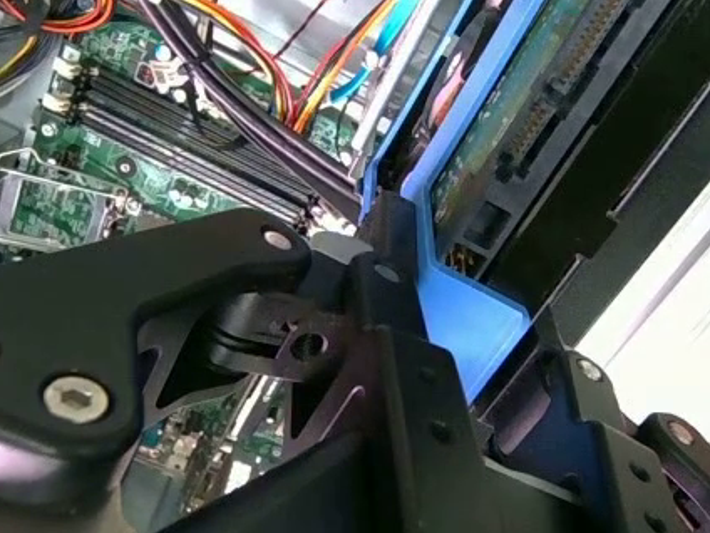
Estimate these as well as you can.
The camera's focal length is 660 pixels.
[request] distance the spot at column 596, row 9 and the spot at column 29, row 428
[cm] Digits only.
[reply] 11.2
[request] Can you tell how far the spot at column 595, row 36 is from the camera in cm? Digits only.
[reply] 12.2
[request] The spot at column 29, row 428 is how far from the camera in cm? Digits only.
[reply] 6.3
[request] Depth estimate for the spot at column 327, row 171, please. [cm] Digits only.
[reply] 30.5
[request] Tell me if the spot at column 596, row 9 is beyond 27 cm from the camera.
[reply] No.
